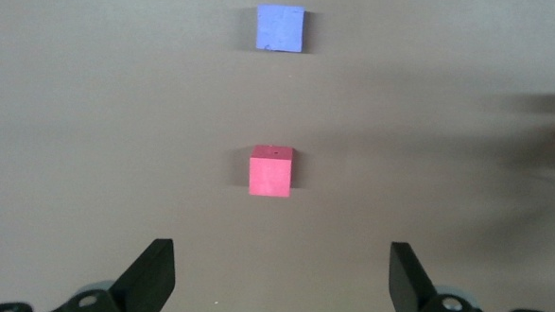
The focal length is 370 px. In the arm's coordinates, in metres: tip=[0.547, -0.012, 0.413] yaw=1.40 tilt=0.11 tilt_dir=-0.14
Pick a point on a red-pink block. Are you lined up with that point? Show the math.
Red-pink block: at (269, 160)
Going straight down, the gripper lands at: (298, 110)
Offset right in the picture ≈ -0.041 m
Offset up in the picture ≈ -0.063 m
Picture right, in the arm's axes = (cos(yaw), sin(yaw)) = (cos(1.40), sin(1.40)) = (0.170, 0.985)
Picture up, in the arm's axes = (-sin(yaw), cos(yaw)) = (-0.985, 0.170)
Move = offset right × picture right + offset up × picture up = -0.041 × (0.170, 0.985) + (-0.063) × (-0.985, 0.170) = (0.055, -0.051) m
Goal = tip + move = (0.547, -0.012) + (0.055, -0.051) = (0.602, -0.063) m
Distance to move = √(0.055² + (-0.051)²) = 0.075 m
Lined up (within 0.02 m)? 0.075 ≥ 0.02, so no
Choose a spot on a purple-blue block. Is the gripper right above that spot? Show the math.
Purple-blue block: at (280, 21)
Going straight down, the gripper lands at: (298, 110)
Offset right in the picture ≈ -0.020 m
Offset up in the picture ≈ 0.132 m
Picture right, in the arm's axes = (cos(yaw), sin(yaw)) = (cos(1.40), sin(1.40)) = (0.170, 0.985)
Picture up, in the arm's axes = (-sin(yaw), cos(yaw)) = (-0.985, 0.170)
Move = offset right × picture right + offset up × picture up = -0.020 × (0.170, 0.985) + 0.132 × (-0.985, 0.170) = (-0.133, 0.003) m
Goal = tip + move = (0.547, -0.012) + (-0.133, 0.003) = (0.414, -0.009) m
Distance to move = √((-0.133)² + 0.003²) = 0.133 m
Lined up (within 0.02 m)? 0.133 ≥ 0.02, so no
